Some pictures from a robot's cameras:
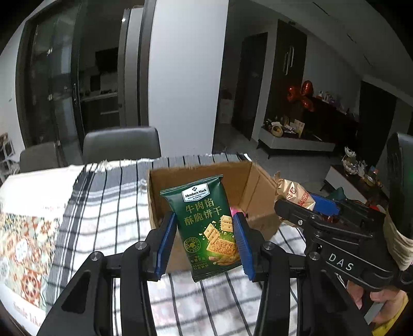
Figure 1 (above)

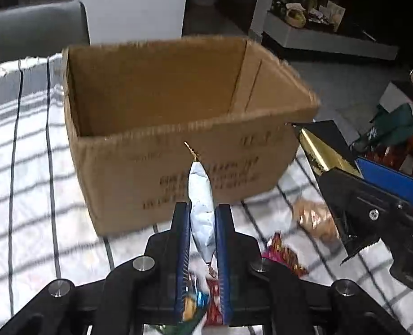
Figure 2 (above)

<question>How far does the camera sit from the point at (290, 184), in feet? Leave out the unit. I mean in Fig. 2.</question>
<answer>1.3</answer>
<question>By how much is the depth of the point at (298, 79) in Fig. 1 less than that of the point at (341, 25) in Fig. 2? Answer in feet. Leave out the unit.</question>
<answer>1.1</answer>
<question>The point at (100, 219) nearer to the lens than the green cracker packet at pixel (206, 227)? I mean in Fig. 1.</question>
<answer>no</answer>
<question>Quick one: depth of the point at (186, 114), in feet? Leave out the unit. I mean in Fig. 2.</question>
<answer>1.3</answer>
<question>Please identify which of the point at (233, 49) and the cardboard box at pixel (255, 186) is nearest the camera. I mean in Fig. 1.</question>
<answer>cardboard box at pixel (255, 186)</answer>
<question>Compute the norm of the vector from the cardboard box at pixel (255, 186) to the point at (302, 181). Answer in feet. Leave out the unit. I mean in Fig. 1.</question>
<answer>6.5</answer>
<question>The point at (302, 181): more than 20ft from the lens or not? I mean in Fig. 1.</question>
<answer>no</answer>
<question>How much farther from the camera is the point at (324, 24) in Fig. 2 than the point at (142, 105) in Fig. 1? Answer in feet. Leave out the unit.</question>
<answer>3.2</answer>
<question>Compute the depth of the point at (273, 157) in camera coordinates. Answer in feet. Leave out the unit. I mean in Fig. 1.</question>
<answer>7.8</answer>
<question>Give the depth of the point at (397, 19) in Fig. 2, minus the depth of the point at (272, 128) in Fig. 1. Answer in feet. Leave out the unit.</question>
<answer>1.1</answer>
